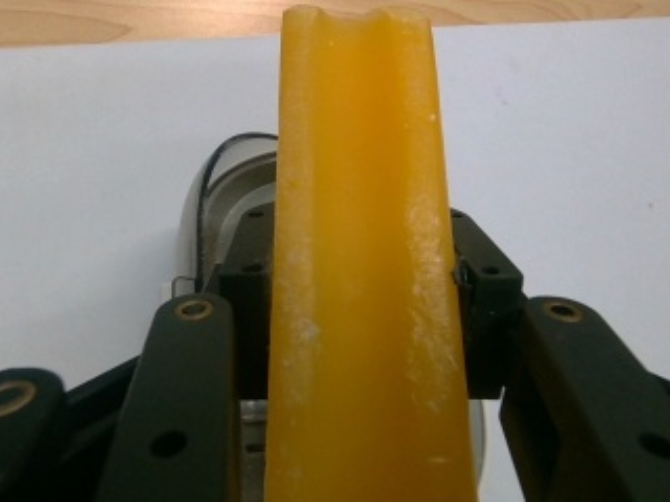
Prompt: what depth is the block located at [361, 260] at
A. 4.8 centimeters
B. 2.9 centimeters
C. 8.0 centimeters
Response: C. 8.0 centimeters

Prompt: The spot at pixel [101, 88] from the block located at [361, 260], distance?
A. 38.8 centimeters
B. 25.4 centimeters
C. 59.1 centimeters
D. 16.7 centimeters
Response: D. 16.7 centimeters

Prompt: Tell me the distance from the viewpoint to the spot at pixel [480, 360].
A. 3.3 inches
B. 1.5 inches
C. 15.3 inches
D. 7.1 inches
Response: A. 3.3 inches

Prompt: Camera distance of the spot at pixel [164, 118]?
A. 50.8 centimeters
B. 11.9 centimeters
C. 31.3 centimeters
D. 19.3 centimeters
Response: D. 19.3 centimeters

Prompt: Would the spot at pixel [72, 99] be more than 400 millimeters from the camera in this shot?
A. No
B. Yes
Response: A. No

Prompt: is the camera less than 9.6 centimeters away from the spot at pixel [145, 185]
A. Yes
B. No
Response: B. No

